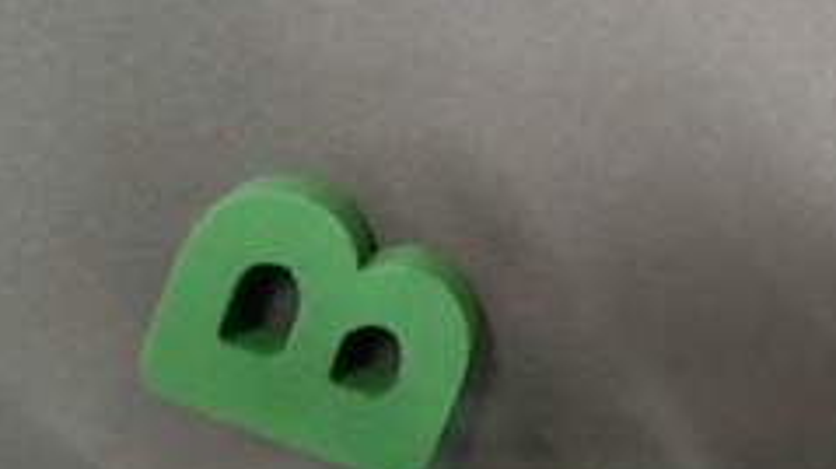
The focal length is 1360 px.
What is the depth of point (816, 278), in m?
0.146
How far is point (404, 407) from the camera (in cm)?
13.7
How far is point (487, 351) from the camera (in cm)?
14.6
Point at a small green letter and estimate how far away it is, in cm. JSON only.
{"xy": [323, 348], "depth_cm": 13.6}
